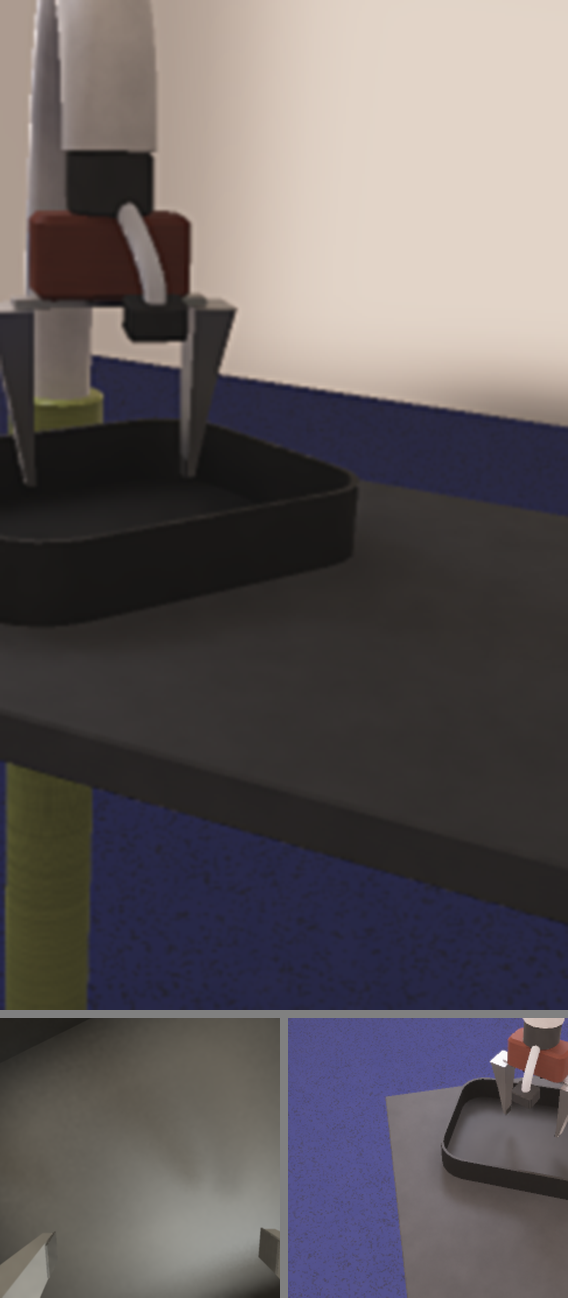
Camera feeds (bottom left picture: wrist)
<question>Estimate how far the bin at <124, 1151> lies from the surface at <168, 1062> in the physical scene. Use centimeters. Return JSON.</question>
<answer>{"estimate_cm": 6}</answer>
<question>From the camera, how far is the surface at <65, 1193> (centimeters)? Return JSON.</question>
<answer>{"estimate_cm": 15}</answer>
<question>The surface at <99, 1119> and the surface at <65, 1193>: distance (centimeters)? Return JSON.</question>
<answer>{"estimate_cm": 6}</answer>
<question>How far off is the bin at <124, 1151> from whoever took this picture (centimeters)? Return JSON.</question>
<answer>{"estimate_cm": 15}</answer>
